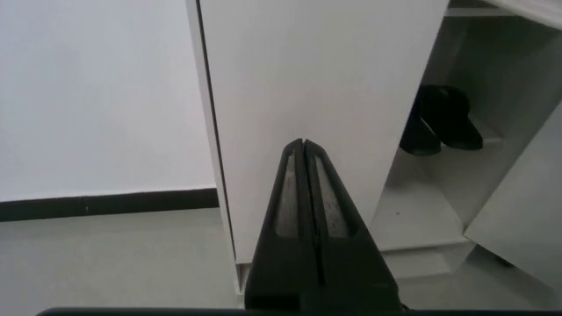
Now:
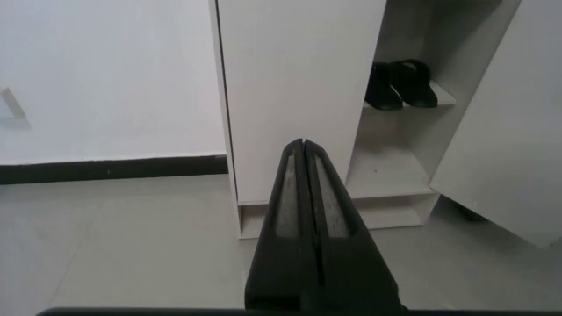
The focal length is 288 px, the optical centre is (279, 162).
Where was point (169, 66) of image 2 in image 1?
[152, 91]
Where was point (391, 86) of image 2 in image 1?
[422, 120]
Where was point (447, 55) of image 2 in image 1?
[491, 81]
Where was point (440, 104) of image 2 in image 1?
[485, 143]
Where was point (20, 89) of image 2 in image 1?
out of view
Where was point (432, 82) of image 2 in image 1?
[471, 115]
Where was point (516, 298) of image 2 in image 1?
out of view
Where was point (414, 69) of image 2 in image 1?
[447, 97]
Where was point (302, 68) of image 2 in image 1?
[320, 113]
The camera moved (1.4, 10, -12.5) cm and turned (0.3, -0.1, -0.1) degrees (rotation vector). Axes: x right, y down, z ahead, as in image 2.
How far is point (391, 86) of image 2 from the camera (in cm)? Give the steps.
In image 1: (422, 120)
Lens distortion: small
Without the rotation = (422, 120) rotated by (-0.3, 0.1, 0.1) degrees = (423, 122)
Disparity in y = 122 - 86 = 36 px
Pixels from centre = 122 - 162 = -40 px
Depth = (focal length * move down - pixels from centre * move ahead) / disparity = (288 * 10 - (-40) * (-12.5)) / 36 = (2880 - 500) / 36 = 2380 / 36 = 66.1 cm
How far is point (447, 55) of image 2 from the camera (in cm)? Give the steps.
In image 1: (491, 81)
Lens distortion: small
Without the rotation = (491, 81) rotated by (-0.3, 0.1, 0.1) degrees = (492, 83)
Disparity in x = 492 - 447 = 45 px
Pixels from centre = 492 - 279 = 213 px
Depth = (focal length * move right - pixels from centre * move ahead) / disparity = (288 * 1.4 - 213 * (-12.5)) / 45 = (403.2 - (-2662.5)) / 45 = 3065.7 / 45 = 68.1 cm
